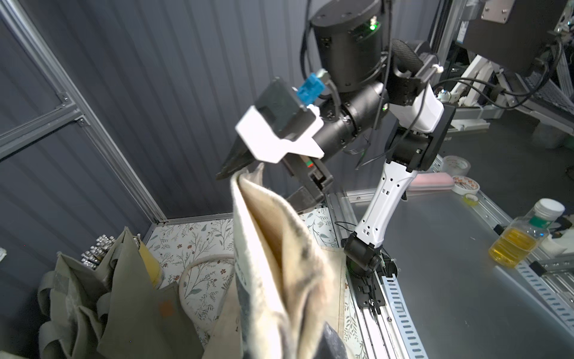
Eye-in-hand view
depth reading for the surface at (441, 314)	0.501 metres.
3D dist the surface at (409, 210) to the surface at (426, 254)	0.164 metres.
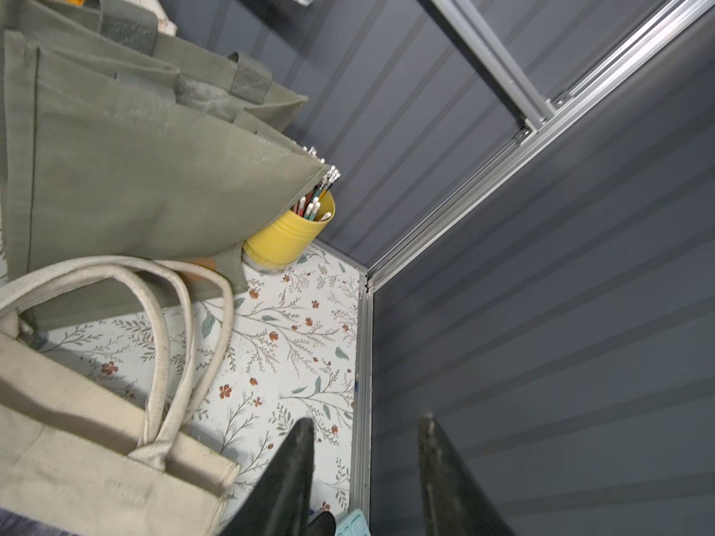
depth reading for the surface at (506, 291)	0.439 metres.
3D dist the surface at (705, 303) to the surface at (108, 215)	0.577 metres.
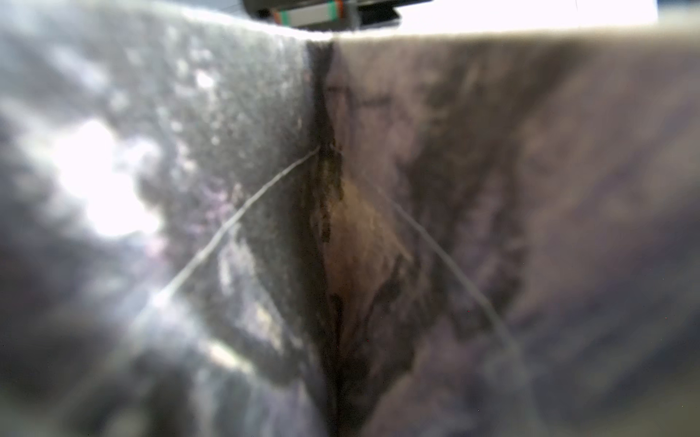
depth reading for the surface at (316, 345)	0.102 metres.
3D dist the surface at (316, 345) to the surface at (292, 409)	0.022 metres.
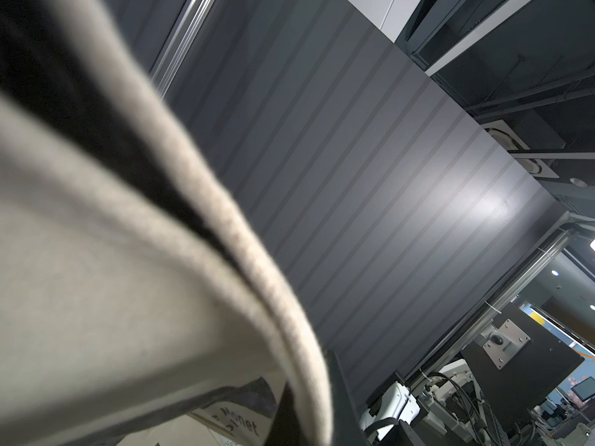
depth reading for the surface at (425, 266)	0.666 metres.
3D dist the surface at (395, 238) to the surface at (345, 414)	0.651 metres.
